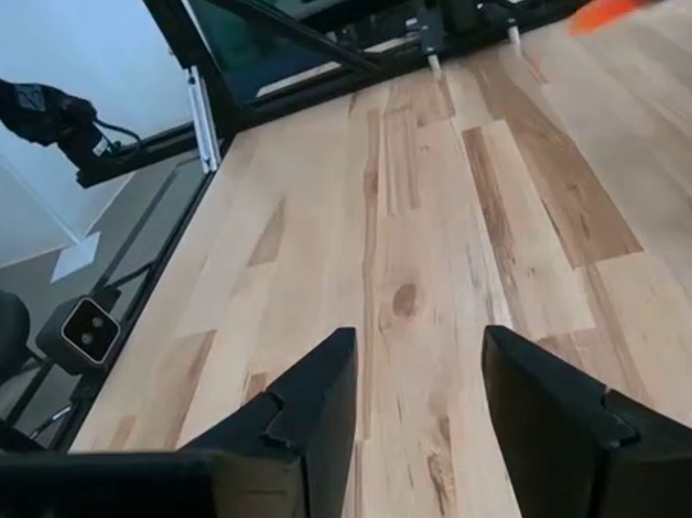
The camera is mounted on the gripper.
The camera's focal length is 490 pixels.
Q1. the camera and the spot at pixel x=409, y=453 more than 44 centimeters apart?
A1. Nope.

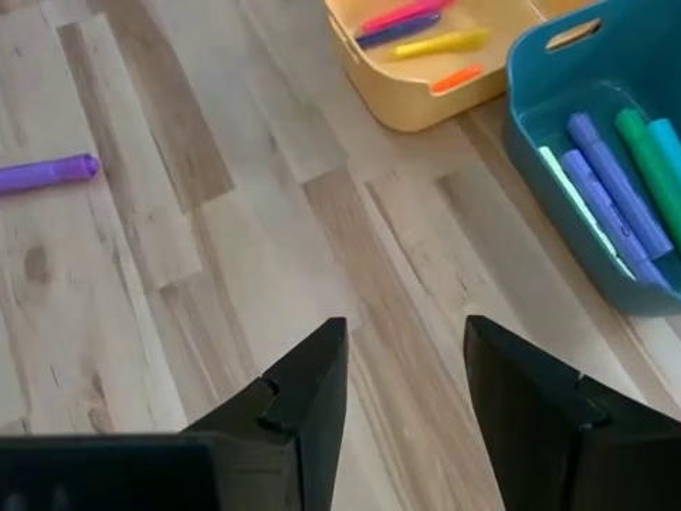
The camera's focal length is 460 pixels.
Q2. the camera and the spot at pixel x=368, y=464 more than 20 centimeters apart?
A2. Yep.

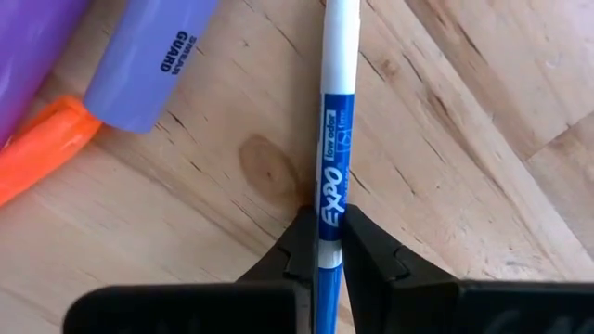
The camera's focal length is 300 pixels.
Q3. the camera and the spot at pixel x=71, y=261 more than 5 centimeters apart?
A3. Yep.

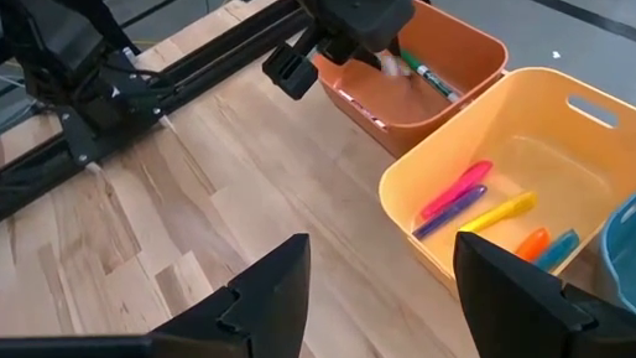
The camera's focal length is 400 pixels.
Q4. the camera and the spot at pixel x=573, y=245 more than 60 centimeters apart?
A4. Nope.

